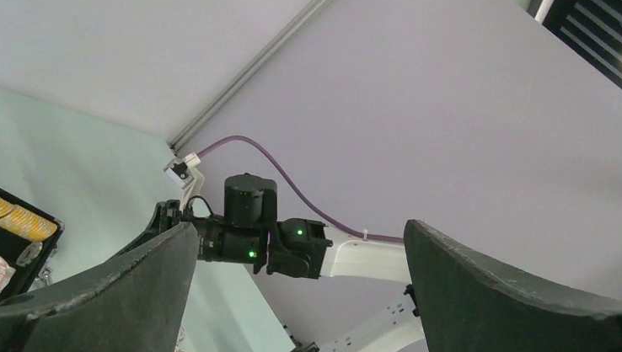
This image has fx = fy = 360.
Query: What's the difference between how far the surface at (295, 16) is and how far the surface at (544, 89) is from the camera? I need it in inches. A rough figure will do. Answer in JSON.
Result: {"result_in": 8}
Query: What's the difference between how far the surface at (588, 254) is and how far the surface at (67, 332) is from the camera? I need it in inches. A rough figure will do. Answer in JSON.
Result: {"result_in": 28}
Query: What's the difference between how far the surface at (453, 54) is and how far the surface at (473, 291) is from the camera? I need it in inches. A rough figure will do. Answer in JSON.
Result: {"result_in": 32}
